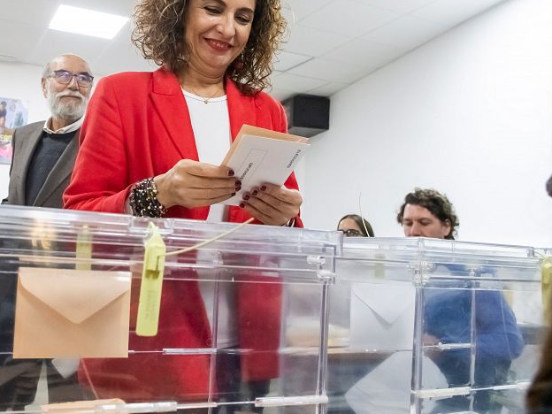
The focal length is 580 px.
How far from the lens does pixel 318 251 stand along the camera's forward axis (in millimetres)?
712

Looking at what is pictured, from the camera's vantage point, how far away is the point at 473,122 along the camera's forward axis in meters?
4.07

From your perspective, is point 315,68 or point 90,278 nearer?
point 90,278

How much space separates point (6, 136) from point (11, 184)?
3463 millimetres

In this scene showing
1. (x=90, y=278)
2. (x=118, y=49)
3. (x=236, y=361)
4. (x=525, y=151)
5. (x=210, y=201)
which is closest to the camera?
(x=90, y=278)

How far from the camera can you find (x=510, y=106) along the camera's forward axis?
376cm

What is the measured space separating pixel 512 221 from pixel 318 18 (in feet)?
6.21

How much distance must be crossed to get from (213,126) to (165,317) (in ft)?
1.68

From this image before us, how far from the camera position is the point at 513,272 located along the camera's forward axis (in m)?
0.88

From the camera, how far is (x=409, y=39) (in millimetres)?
4464

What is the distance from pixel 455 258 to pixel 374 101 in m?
4.53

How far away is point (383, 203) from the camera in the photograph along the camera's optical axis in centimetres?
499

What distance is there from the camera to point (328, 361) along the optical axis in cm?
76

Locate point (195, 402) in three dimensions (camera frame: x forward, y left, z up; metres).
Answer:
(0.69, 0.10, -0.23)

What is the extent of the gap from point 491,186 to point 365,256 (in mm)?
3326

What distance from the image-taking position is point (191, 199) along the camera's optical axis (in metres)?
0.84

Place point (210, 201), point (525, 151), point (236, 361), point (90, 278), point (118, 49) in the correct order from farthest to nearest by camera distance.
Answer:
point (118, 49), point (525, 151), point (210, 201), point (236, 361), point (90, 278)

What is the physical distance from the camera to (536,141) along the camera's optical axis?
3.57 m

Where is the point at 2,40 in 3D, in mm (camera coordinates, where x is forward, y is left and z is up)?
(4649, 2261, 1377)

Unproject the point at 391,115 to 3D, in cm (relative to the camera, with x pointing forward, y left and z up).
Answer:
(495, -98, 78)

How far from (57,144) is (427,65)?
127 inches

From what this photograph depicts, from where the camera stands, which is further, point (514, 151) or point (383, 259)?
point (514, 151)

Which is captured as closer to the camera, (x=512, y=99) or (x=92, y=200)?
(x=92, y=200)
